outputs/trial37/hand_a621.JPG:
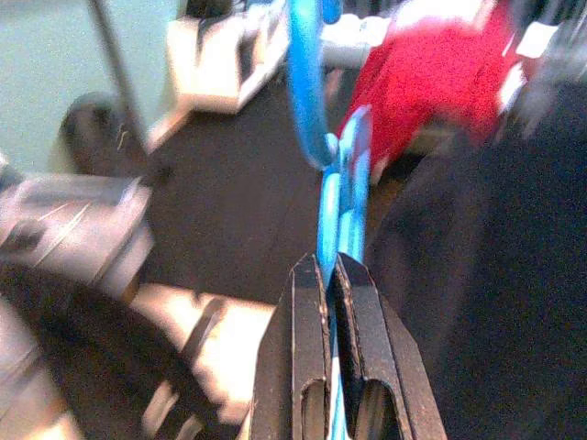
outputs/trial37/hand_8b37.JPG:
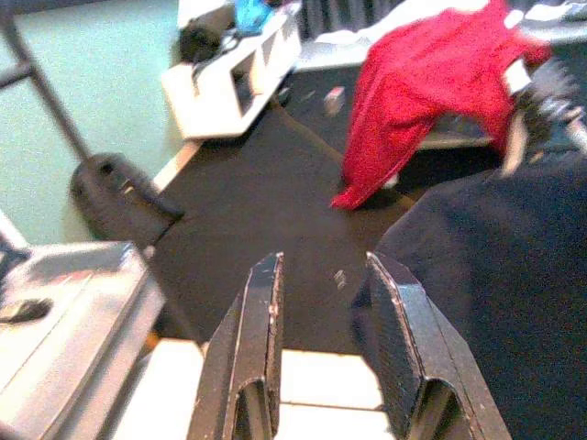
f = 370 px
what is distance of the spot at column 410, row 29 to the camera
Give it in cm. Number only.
144.7
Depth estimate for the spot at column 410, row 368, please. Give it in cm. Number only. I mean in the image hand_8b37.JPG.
7.2
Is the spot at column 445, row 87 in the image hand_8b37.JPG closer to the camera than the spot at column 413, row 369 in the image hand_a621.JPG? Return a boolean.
False
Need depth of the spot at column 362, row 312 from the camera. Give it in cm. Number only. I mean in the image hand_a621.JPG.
7.9
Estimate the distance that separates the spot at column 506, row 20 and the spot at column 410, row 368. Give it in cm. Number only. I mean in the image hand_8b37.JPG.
162.0
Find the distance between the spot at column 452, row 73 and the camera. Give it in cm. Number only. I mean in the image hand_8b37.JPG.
113.2
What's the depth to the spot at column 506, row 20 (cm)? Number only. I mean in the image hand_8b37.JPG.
131.9
